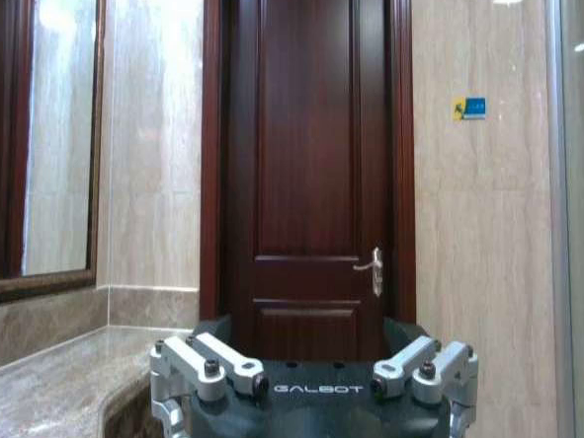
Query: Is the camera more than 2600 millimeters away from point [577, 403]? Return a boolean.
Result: false
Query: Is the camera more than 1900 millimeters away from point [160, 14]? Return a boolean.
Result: false
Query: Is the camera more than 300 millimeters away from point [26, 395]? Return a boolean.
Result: true
